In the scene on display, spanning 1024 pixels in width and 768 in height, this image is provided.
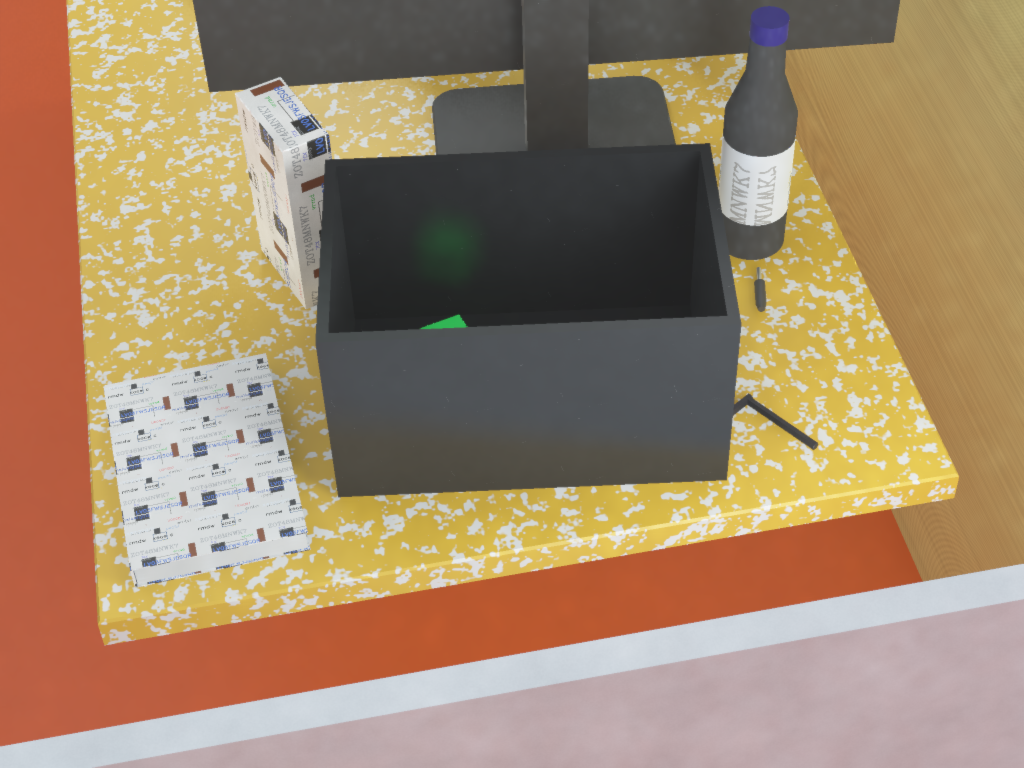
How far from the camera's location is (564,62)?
158.2 cm

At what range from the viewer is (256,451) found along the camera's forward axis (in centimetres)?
141.0

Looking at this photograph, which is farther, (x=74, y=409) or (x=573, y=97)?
(x=74, y=409)

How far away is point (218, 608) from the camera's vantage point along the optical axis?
4.409ft

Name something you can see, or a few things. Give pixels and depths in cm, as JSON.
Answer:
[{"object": "hex key", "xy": [775, 420], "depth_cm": 144.0}, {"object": "plug", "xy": [760, 291], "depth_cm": 153.5}]

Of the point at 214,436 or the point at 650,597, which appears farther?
the point at 650,597

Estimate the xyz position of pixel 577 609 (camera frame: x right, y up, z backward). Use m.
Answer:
(0.076, -0.261, -2.111)

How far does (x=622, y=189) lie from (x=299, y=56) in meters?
0.336

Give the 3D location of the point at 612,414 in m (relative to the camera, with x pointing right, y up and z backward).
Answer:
(0.074, -0.023, -1.347)

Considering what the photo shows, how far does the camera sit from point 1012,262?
1.717 meters

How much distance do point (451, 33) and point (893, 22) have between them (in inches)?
15.43

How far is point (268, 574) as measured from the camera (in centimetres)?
135.5

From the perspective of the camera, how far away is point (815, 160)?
2.277m

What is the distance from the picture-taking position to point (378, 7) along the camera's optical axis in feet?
5.105

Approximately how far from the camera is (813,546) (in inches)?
85.25

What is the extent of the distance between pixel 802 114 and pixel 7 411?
1.085m

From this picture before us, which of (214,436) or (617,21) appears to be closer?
(214,436)

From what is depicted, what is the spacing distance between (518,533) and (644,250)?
26.9cm
